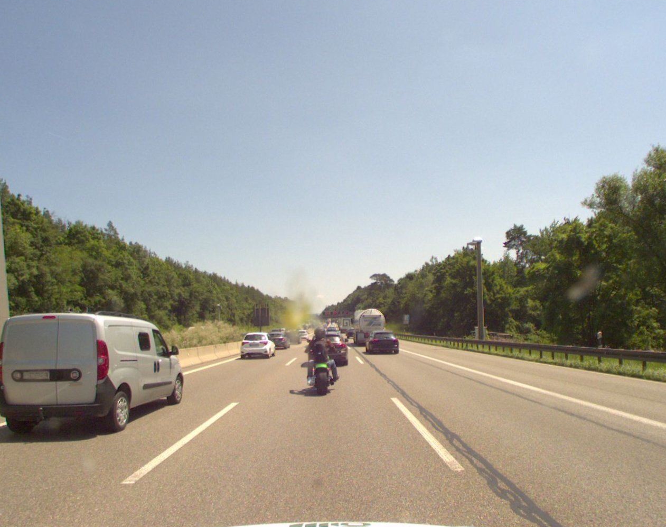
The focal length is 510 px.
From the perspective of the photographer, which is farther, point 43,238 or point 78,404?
point 43,238

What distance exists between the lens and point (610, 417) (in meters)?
8.38

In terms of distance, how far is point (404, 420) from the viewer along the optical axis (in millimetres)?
8313

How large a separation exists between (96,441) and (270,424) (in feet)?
8.67

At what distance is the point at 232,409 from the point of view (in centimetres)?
977

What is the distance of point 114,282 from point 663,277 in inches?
2780

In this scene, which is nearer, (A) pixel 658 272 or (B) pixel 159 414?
(B) pixel 159 414

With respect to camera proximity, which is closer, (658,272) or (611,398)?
(611,398)

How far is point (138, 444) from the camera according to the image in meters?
6.71

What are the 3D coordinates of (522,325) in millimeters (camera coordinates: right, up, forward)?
(25055, -8344, 68225)

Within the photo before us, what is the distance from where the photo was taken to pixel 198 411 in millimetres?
9629

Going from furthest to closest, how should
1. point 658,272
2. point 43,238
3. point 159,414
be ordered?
point 43,238, point 658,272, point 159,414

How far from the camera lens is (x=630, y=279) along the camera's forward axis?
35848 mm

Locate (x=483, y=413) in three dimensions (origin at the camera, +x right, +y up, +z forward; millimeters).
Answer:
(2666, -2658, 8928)

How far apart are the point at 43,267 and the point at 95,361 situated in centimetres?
6294

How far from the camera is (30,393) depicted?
6.97 metres

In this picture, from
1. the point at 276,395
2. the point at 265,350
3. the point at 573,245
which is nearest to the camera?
the point at 276,395

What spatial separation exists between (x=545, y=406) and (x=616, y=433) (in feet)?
8.60

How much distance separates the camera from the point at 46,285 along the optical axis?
59191 mm

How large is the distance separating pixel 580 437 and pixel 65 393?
23.7 feet

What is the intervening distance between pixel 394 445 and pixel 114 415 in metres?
4.33

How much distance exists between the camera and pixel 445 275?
76060mm

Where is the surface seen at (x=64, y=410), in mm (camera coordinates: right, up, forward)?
(-3783, -2051, 6901)
